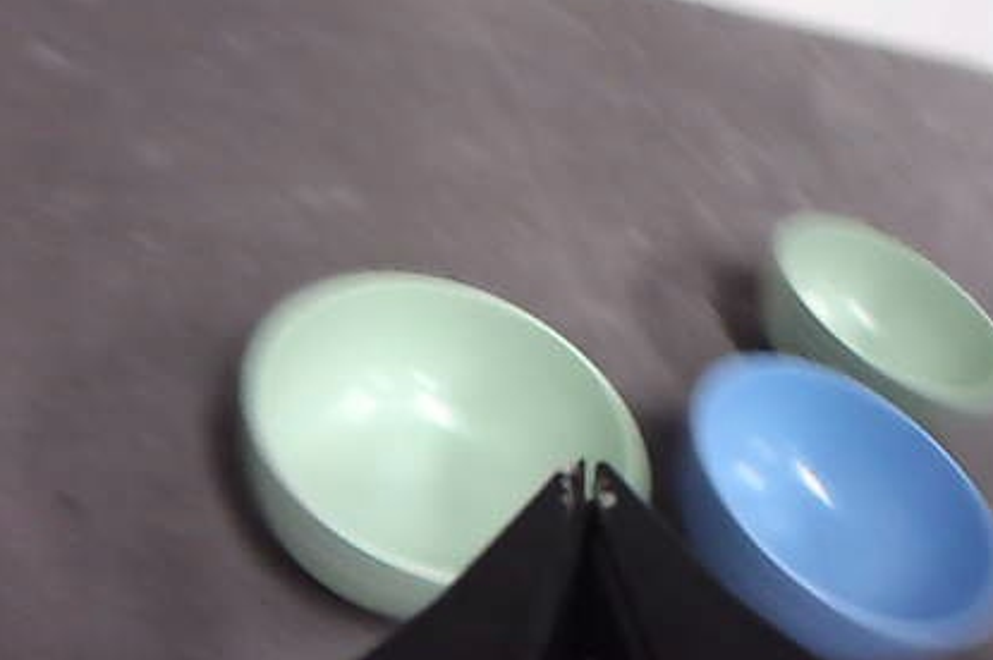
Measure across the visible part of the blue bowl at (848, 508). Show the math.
Real span ≈ 13.8 cm
Edge pixels: (689, 399), (986, 637)
Span in pixels = sqrt((986 - 689)^2 + (637 - 399)^2) = 381 px
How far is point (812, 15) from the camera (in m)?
1.054
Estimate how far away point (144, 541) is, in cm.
34.4
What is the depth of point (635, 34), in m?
0.867
